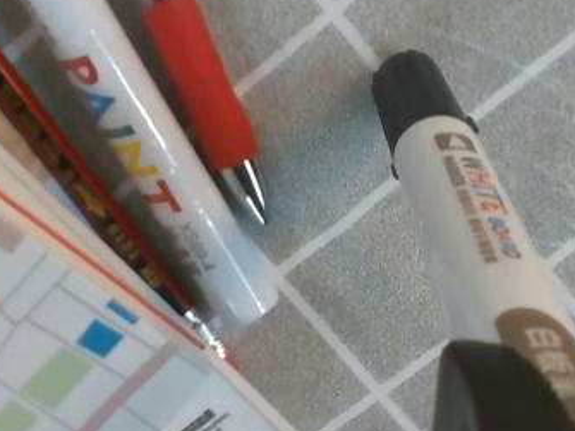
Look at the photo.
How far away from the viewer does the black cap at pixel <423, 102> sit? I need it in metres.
roughly 0.186 metres
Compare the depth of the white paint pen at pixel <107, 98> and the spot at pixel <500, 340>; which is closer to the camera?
the spot at pixel <500, 340>
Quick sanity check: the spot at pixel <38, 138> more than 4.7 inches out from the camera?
yes
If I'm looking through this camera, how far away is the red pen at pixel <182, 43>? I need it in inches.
roughly 8.4 inches
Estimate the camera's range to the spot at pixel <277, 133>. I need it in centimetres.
roughly 22.9 centimetres
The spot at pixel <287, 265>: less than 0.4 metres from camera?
yes
